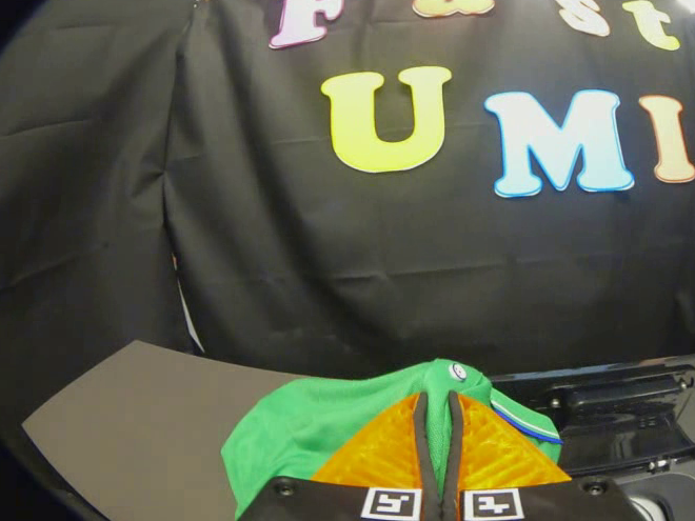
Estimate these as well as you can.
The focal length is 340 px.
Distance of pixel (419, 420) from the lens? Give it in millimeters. Approximately 104 mm.
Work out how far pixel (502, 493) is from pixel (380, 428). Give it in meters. Approximately 0.051 m.
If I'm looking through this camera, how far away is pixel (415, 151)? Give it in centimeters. Approximately 81.1 cm.
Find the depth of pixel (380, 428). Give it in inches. Approximately 4.0 in.
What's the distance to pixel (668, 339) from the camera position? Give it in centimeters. Approximately 68.5 cm.
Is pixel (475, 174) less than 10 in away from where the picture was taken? No.
